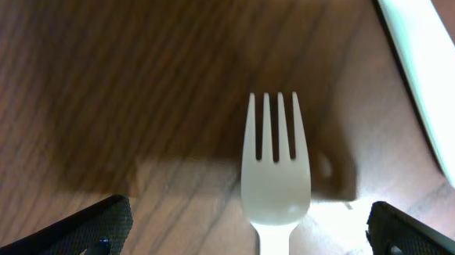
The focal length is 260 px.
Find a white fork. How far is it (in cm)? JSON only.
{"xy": [275, 181], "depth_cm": 9.3}
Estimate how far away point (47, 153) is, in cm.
10.2
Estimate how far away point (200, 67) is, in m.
0.09
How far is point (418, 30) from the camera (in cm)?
8.5
